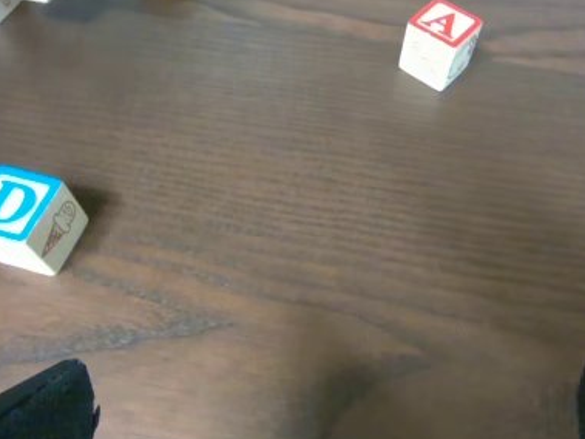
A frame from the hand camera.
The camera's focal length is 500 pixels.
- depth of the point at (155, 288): 21.4 centimeters.
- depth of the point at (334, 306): 20.9 centimeters.
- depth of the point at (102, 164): 24.7 centimeters.
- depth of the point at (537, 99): 26.7 centimeters.
